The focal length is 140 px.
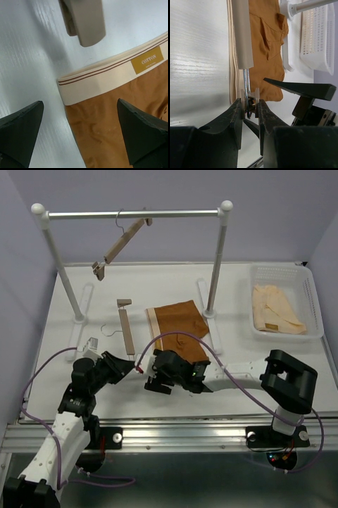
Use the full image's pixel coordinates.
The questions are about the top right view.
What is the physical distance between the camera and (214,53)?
218 millimetres

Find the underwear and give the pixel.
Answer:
(265,38)

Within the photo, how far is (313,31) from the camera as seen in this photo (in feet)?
1.759

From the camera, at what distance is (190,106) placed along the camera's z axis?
18.7 centimetres

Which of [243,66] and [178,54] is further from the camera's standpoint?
[178,54]

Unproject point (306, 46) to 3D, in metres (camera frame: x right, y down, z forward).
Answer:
(0.212, -0.148, 0.547)

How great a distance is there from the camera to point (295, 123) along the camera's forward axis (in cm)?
24.5

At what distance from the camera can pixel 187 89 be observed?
0.183 metres

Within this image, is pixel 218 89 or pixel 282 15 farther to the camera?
pixel 282 15

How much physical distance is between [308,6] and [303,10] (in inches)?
0.68

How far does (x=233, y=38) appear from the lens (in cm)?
24.9

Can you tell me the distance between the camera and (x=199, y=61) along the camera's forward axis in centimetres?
19.7

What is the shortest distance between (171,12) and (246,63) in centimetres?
12.2

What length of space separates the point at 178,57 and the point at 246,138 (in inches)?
5.34

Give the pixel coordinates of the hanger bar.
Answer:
(241, 35)

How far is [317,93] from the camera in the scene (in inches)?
7.34

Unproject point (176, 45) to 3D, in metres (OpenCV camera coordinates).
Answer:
(-0.096, -0.048, 0.172)

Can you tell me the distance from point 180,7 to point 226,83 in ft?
0.406

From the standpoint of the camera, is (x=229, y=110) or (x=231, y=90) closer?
(x=229, y=110)
